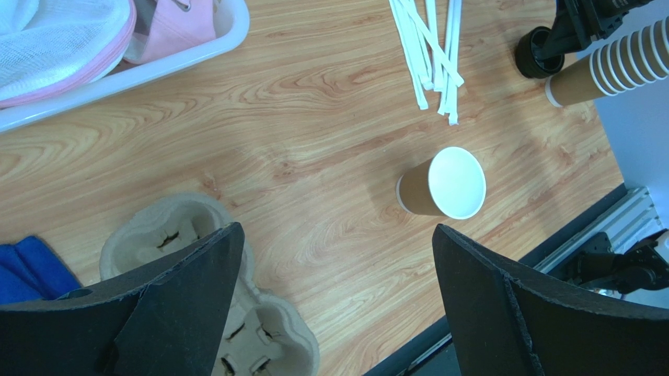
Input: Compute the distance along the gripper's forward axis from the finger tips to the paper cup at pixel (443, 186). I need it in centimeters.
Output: About 18.5 centimeters.
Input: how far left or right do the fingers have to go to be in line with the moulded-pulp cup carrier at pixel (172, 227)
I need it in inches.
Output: My estimate is 5.9 inches to the left.
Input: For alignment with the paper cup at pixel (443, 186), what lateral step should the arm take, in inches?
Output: 4.9 inches to the right to line up with the paper cup at pixel (443, 186).
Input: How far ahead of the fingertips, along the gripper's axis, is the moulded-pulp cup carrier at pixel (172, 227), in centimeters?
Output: About 8.8 centimeters along the axis.
